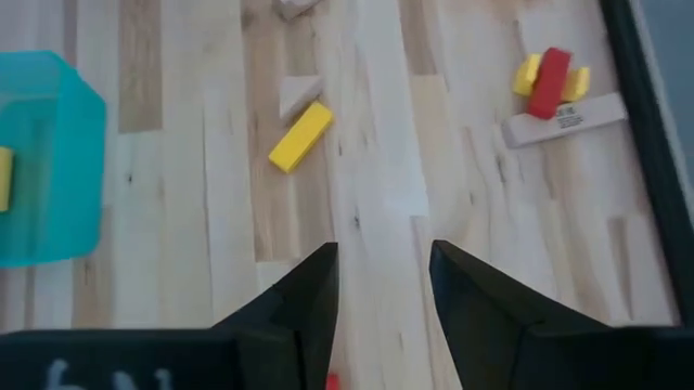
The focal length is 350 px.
**Along the direction of approach, how far does the yellow oblong block at (5, 152) lie ahead of the tips? Answer in meters.**
0.237 m.

**Along the direction of approach, how far does the pale wooden wedge block at (587, 114) lie ahead of the tips? Answer in meters.**
0.271 m.

**Along the direction of approach, how far does the red block at (553, 74) lie ahead of the tips? Answer in meters.**
0.278 m.

